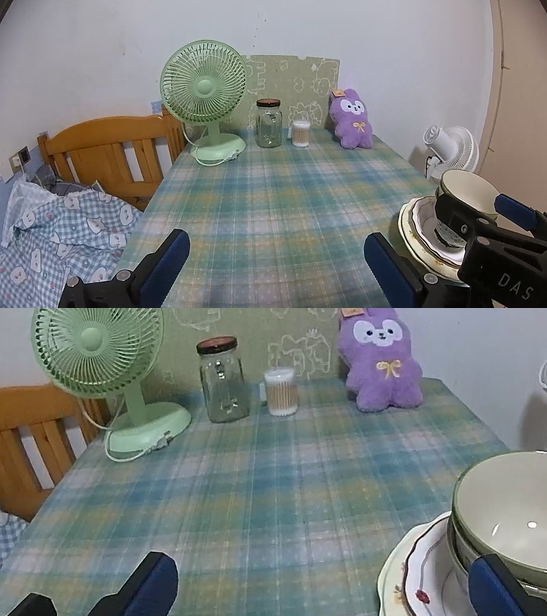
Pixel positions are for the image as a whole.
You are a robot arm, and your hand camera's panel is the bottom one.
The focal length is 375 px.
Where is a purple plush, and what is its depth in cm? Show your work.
Position in the image: (383, 355)
Endpoints: (345, 363), (411, 349)
Apparent size = √((411 − 345)² + (363 − 349)²) = 67 px
Actual size ≈ 12.0 cm
Distance = focal length × actual size ÷ apparent size = 375 × 12.0 ÷ 67 = 67.2 cm
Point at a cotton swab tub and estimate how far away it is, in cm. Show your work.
Position in the image: (281, 391)
Endpoints: (275, 367), (281, 417)
Apparent size = √((281 − 275)² + (417 − 367)²) = 50 px
Actual size ≈ 8.7 cm
Distance = focal length × actual size ÷ apparent size = 375 × 8.7 ÷ 50 = 65.2 cm
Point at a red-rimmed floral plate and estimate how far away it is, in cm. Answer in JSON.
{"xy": [432, 598], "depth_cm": 25.1}
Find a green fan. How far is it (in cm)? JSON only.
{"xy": [100, 346], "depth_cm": 44.8}
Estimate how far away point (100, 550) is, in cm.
37.1
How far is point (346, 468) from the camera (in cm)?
49.1
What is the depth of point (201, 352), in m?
0.585
